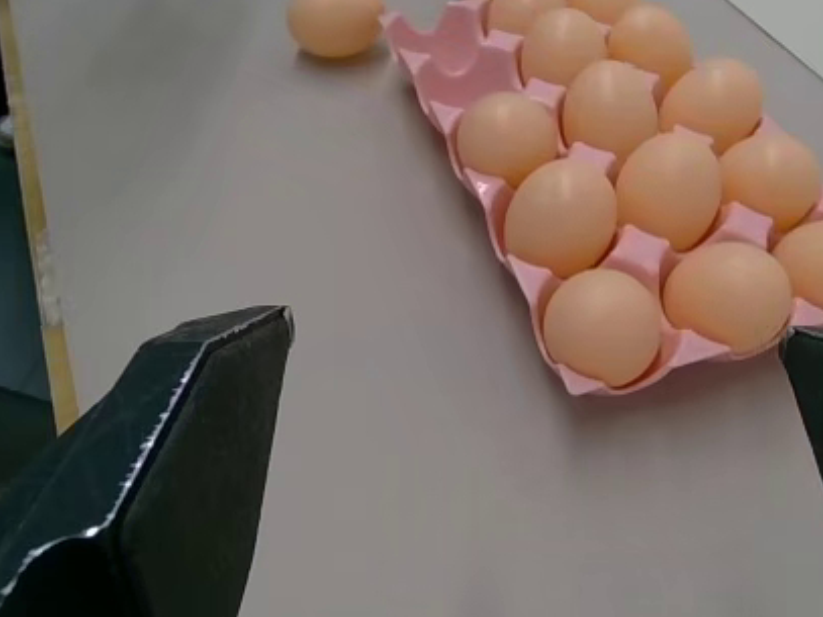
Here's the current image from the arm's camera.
Q1. Grasp planning: width of the egg near (601,328)?
[a] 39 mm [b] 84 mm
A1. a

Q2. Estimate the distance between the camera and the egg near (601,328).
[a] 511 mm [b] 2095 mm [c] 1035 mm [d] 253 mm
A2. d

Q3. Report the point-to-point distance between the pink carton near (451,61) and the egg near (601,328).
[a] 19 mm [b] 91 mm [c] 42 mm [d] 197 mm
A3. d

